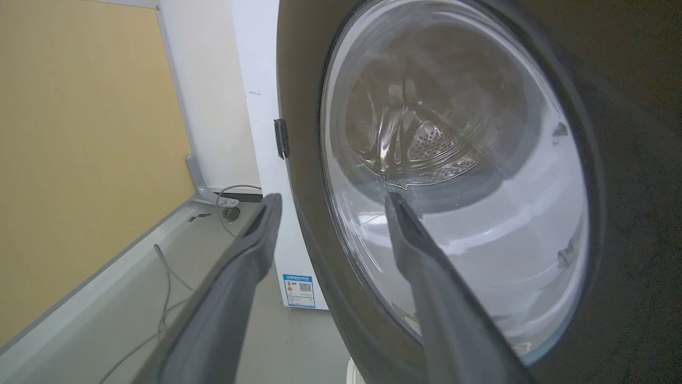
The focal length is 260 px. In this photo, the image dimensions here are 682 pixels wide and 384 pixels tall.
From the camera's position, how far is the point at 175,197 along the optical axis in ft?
3.254

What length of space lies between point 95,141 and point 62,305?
44.4 centimetres

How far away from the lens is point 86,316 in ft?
2.237

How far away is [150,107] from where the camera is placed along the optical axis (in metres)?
0.856

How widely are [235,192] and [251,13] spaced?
89.8 cm

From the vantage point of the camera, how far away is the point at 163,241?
96.7cm

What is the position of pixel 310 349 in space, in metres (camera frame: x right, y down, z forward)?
(-0.061, 0.368, 0.580)

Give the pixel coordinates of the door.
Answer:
(628, 160)

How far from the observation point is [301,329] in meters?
0.625

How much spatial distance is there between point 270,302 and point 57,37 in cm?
84.0

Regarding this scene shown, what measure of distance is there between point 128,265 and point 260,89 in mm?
812

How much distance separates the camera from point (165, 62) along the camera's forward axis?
2.920 feet

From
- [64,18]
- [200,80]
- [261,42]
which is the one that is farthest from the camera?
[200,80]

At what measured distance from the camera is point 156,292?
0.755m

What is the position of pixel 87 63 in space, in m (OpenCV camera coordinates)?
(-0.662, -0.323, 0.650)

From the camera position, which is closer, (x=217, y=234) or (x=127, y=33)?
(x=127, y=33)

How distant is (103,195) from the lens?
732 mm

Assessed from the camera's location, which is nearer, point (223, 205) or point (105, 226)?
point (105, 226)
